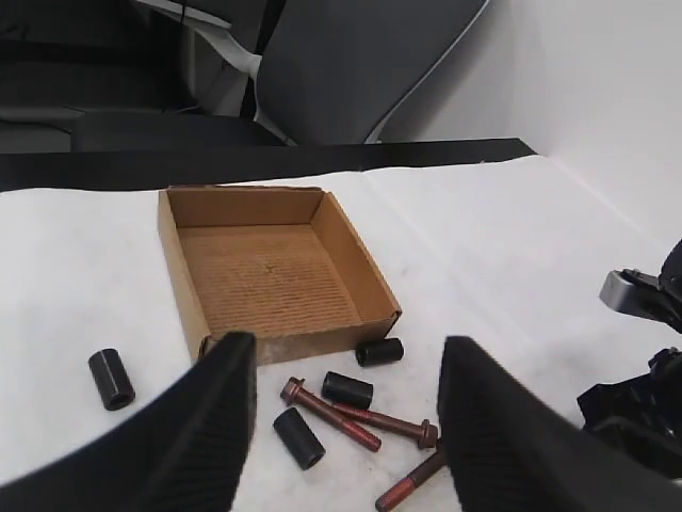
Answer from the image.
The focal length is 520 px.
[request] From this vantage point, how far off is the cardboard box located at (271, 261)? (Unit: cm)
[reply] 45.5 centimeters
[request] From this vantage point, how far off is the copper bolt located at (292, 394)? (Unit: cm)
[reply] 34.8 centimeters
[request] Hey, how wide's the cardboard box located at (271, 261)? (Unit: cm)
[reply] 15.7 centimeters
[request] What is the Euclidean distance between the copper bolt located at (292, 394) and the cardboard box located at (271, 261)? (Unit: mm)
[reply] 138 millimeters
